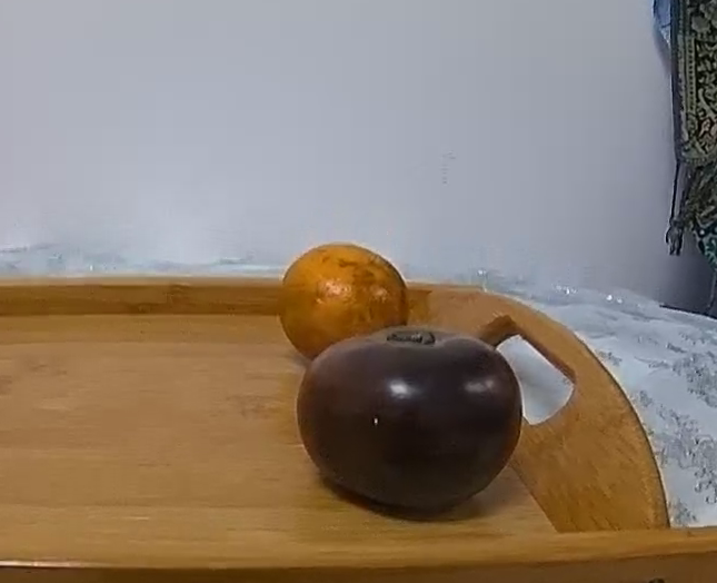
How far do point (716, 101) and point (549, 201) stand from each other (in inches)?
7.61

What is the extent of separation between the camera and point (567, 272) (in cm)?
80.1

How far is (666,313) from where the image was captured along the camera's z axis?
593 millimetres

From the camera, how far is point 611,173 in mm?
785

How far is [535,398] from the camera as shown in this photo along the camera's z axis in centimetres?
32.4

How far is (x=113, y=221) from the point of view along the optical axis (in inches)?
28.64

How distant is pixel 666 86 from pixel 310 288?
1.948 ft

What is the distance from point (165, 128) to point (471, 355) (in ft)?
1.810

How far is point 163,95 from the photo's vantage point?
2.327ft

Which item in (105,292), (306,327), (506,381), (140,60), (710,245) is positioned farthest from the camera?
(140,60)

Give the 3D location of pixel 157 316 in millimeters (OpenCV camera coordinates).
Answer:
(-99, 11, 400)

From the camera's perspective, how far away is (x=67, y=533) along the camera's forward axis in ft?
0.672

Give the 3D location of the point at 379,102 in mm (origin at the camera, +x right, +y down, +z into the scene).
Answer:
(23, -171, 740)

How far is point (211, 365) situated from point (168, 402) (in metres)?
0.044

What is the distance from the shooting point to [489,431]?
0.220 meters

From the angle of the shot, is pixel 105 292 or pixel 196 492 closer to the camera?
pixel 196 492

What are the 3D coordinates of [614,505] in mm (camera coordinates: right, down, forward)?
(73, 57, 220)

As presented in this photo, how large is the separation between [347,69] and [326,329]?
0.460 metres

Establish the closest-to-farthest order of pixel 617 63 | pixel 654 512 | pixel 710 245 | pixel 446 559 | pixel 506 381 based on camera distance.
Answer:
1. pixel 446 559
2. pixel 654 512
3. pixel 506 381
4. pixel 710 245
5. pixel 617 63

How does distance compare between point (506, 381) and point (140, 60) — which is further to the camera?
point (140, 60)

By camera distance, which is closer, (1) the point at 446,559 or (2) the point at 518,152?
(1) the point at 446,559

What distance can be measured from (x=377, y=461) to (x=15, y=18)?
0.620 metres

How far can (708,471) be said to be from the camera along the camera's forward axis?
0.299 m
